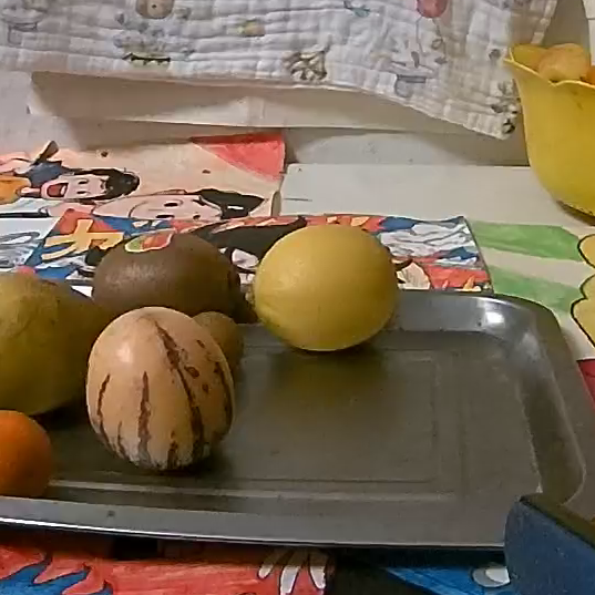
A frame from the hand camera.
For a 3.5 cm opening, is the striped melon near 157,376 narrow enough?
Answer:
Nope
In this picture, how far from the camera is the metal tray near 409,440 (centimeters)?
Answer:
Looks like 28.1 cm.
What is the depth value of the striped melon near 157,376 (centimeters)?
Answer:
It's 25.8 cm away.
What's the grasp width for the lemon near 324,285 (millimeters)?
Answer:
Something like 60 mm.
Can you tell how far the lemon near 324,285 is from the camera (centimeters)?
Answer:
I'd say 33.5 cm.
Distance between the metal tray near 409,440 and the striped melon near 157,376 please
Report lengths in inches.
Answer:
roughly 3.6 in
